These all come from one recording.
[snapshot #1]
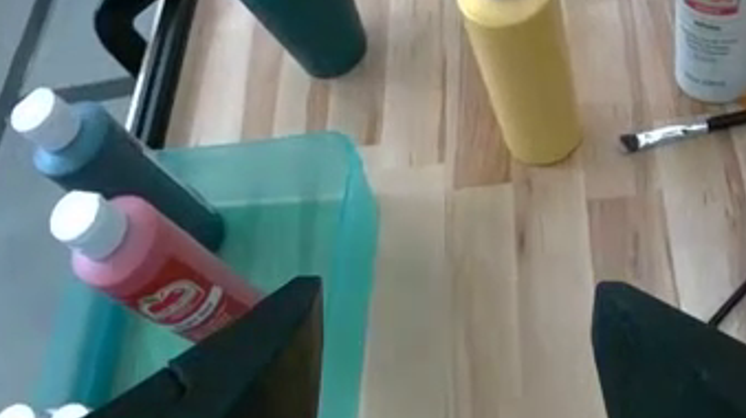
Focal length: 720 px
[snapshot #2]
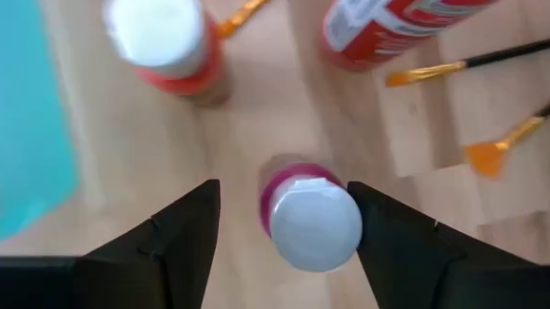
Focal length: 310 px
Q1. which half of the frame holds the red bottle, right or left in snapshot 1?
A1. left

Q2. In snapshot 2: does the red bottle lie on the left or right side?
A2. right

